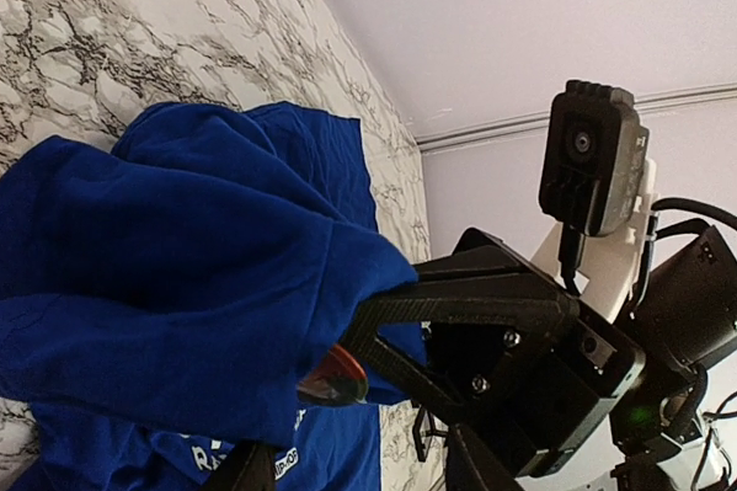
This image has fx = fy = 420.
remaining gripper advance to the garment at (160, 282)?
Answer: 0.041m
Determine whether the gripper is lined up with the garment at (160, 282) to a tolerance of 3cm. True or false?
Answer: false
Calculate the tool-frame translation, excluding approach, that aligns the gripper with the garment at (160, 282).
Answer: left: 0.064m, up: 0.021m
